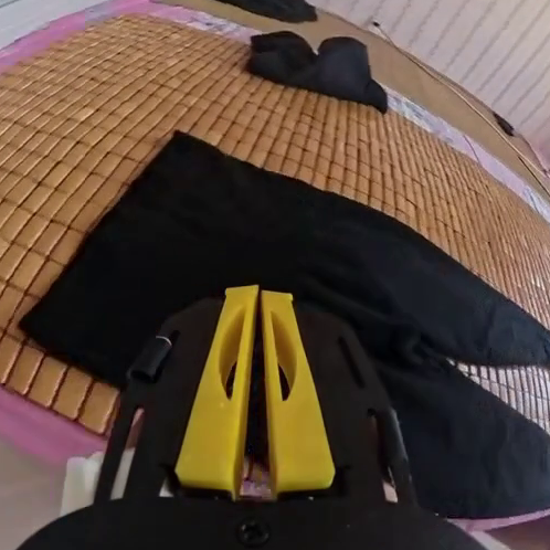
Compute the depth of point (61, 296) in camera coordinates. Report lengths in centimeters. Roughly 28.7 cm
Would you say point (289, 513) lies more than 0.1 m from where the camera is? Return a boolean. False
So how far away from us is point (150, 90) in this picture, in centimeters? Roughly 53.5 cm
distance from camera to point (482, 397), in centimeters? Roughly 42.0 cm
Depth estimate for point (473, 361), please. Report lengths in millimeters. Roughly 457 mm
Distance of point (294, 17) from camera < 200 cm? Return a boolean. True
